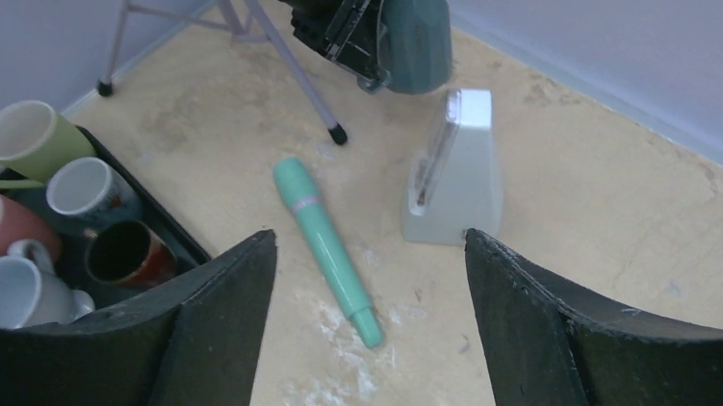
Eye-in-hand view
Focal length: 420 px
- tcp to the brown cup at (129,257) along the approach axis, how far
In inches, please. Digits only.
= 7.0
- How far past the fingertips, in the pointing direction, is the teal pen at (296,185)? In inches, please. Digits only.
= 9.9
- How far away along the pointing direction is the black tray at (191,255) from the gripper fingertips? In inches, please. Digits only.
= 7.9
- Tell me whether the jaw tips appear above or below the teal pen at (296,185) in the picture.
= below
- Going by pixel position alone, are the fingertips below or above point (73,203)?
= below
